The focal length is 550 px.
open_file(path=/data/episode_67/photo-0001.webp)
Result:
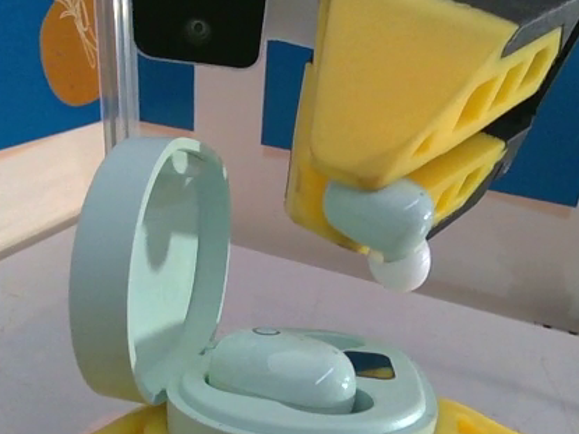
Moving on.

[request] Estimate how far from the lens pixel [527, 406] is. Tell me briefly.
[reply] Maybe 50.1 centimeters.
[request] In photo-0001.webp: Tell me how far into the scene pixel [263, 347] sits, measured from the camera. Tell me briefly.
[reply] 7.7 centimeters, roughly.
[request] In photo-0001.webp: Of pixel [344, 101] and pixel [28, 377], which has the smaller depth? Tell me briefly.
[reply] Pixel [344, 101] is closer to the camera.
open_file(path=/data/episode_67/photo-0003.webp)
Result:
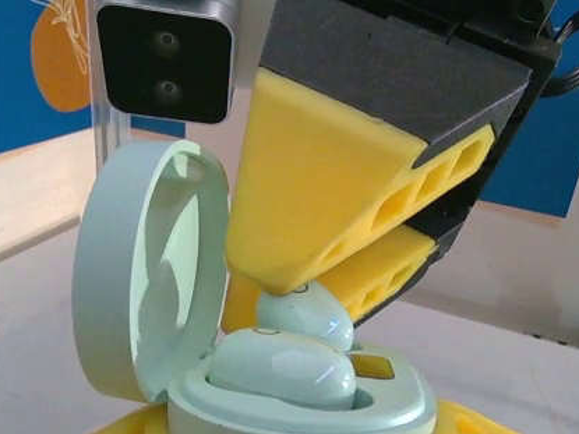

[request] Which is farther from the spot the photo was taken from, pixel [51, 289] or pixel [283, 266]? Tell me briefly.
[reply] The farther one is pixel [51, 289].
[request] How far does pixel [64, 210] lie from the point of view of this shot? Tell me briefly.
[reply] The depth is 81.4 centimeters.
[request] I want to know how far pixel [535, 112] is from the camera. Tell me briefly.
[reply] The depth is 62.7 centimeters.
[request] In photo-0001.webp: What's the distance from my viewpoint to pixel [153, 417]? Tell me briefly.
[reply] Pixel [153, 417] sits about 8.1 centimeters away.
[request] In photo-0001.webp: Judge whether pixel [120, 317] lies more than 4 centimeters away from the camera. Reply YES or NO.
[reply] YES
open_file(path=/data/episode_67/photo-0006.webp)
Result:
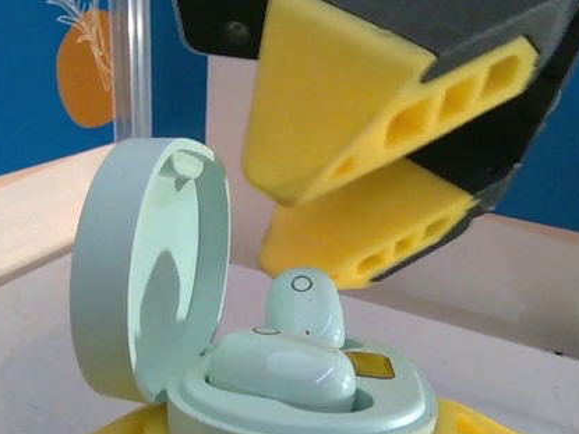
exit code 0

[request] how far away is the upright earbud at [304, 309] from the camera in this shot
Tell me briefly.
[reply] Its depth is about 9.9 centimeters.
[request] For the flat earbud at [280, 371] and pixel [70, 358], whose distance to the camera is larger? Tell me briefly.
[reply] Pixel [70, 358] is further.
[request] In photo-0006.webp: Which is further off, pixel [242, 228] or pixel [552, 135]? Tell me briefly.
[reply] Pixel [242, 228], I'd say.
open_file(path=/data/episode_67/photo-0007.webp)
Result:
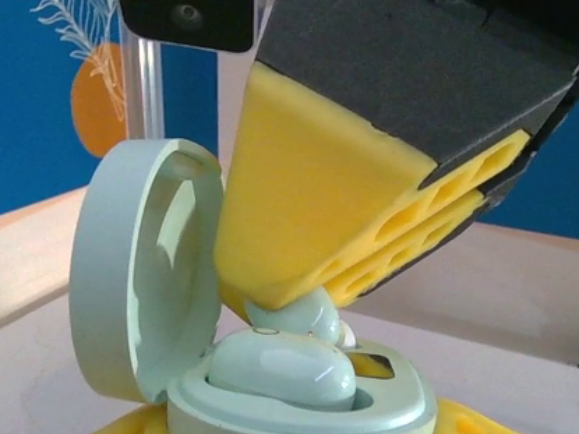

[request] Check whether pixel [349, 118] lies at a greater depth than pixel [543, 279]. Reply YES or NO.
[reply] NO
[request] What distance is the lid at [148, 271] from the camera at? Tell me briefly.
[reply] 10.0 centimeters from the camera.
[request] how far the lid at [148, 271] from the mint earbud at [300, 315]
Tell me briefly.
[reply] 2.9 centimeters
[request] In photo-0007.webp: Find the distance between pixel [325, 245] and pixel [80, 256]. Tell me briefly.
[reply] Best guess: 3.8 centimeters.
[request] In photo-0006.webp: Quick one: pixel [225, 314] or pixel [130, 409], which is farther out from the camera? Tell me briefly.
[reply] Pixel [225, 314] is further away.
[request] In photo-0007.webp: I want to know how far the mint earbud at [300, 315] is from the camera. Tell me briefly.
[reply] Somewhere near 9.5 centimeters.
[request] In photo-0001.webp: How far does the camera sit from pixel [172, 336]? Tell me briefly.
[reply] Around 10.2 centimeters.
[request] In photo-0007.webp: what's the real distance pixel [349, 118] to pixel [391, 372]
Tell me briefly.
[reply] Somewhere around 4.2 centimeters.
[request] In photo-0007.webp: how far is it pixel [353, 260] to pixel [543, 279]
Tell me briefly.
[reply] I get 66.0 centimeters.
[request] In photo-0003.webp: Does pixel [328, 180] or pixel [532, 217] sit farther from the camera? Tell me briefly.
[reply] My answer is pixel [532, 217].
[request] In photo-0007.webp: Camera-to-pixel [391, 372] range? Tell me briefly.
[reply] Maybe 9.0 centimeters.
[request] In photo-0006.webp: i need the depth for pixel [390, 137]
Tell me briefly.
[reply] Estimated at 10.6 centimeters.
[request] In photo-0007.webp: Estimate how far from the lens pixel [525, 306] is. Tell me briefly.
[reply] Roughly 69.7 centimeters from the viewpoint.
